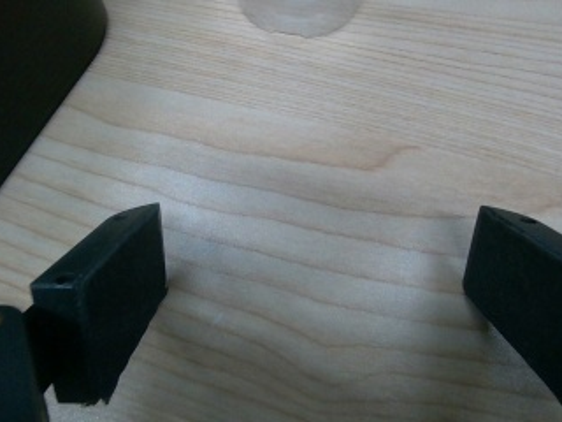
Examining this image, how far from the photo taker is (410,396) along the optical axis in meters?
0.088

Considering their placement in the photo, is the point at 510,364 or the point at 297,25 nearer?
the point at 510,364

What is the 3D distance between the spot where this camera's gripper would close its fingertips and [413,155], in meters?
0.042

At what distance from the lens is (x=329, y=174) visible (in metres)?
0.116

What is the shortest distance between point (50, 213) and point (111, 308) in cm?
6.1

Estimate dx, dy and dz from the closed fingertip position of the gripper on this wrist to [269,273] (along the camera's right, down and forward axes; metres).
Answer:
(-0.011, 0.010, -0.011)

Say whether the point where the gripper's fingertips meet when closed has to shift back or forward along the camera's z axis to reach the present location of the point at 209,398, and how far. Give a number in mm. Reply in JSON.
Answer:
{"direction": "back", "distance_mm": 25}

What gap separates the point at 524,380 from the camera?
0.294ft

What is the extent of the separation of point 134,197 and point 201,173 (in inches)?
0.82

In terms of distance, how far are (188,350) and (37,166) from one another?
0.249ft

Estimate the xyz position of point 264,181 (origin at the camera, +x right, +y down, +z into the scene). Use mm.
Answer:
(-5, -9, 115)

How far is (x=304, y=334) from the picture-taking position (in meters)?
0.094

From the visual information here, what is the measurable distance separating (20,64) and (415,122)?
0.121 m

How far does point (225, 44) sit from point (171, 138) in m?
0.046

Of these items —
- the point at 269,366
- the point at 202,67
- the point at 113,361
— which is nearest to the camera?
the point at 113,361

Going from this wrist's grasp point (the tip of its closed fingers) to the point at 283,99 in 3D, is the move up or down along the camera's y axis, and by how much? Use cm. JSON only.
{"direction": "up", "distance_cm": 4.5}

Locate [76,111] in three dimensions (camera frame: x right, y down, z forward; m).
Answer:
(-0.069, -0.034, 0.128)

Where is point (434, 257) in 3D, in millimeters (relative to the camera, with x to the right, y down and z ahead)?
(42, 13, 104)

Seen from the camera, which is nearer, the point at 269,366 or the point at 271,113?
the point at 269,366

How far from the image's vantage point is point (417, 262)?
0.103 meters

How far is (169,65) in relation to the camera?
0.138m

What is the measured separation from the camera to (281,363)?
0.300 ft

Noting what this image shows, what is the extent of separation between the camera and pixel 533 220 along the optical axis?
79 millimetres

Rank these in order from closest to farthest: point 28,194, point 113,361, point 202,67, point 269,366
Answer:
point 113,361, point 269,366, point 28,194, point 202,67

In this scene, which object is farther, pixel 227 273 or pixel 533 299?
pixel 227 273

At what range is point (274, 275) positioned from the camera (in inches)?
3.99

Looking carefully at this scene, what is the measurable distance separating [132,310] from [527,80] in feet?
0.479
